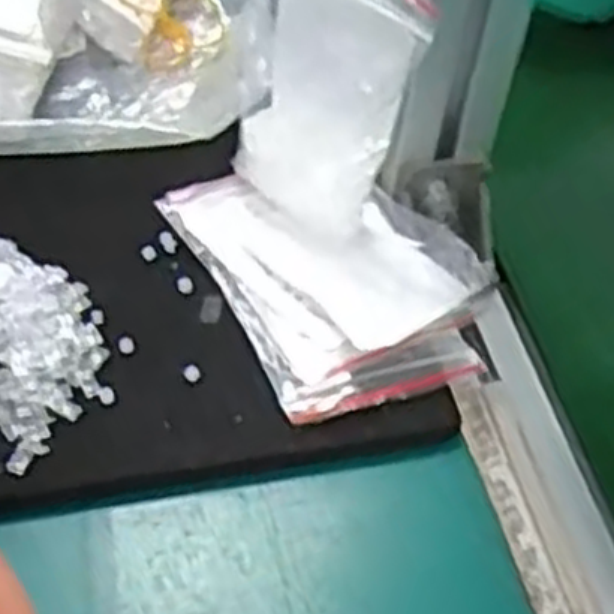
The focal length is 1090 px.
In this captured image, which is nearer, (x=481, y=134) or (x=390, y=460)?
(x=390, y=460)

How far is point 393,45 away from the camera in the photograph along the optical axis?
0.397 metres

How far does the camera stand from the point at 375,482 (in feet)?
1.276

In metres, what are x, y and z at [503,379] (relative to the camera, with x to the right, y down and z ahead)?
(0.076, 0.029, 0.430)

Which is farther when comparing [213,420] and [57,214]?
[57,214]

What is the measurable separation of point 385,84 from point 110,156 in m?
0.126

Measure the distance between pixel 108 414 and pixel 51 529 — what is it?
0.159ft

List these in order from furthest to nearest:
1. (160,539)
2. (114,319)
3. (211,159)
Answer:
(211,159) → (114,319) → (160,539)

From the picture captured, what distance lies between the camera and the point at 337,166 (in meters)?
0.440

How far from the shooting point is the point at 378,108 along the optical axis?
41.7 centimetres

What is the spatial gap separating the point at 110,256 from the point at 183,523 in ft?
0.399

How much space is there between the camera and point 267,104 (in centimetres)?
45.5

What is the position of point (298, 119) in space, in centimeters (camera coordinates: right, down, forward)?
(-0.4, -7.4, 44.4)

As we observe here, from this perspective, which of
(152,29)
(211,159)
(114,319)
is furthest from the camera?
(152,29)

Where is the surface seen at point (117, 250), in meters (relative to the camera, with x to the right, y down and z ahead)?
(-0.076, -0.023, 0.438)

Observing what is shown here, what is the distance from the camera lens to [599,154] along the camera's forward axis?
0.539 meters

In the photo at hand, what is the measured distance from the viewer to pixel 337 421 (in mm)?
393

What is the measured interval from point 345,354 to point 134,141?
5.47 inches

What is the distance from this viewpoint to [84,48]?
0.520m

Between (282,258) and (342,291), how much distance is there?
0.028 meters

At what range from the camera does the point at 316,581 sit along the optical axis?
1.202ft

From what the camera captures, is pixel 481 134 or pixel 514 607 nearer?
pixel 514 607

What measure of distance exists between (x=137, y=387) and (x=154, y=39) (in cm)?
20.0
